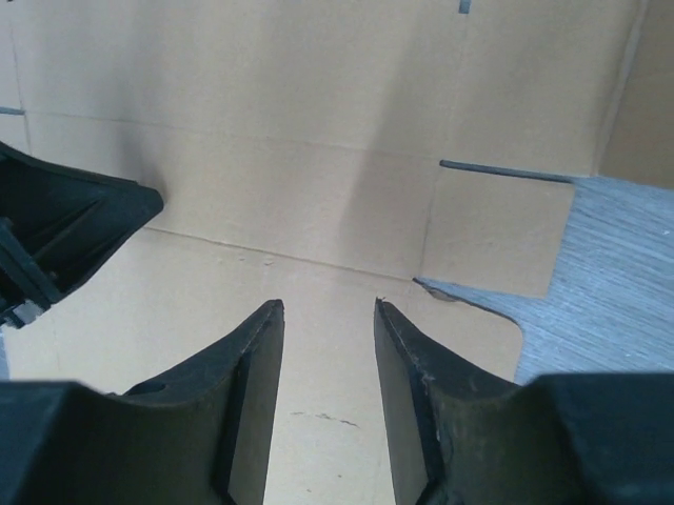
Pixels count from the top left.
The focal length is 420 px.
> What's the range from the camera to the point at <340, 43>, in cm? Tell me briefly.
Relative to the camera, the point at <340, 43> sits at a depth of 19.0 cm.
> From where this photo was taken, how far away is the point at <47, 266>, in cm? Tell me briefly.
Measured from the camera, the point at <47, 266> is 18.5 cm away.
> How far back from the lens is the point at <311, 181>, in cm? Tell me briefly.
In camera coordinates, the point at <311, 181> has a depth of 21.2 cm.
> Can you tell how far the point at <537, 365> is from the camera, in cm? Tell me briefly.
The point at <537, 365> lies at roughly 20.2 cm from the camera.
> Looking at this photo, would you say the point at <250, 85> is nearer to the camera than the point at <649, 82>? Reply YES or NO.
NO
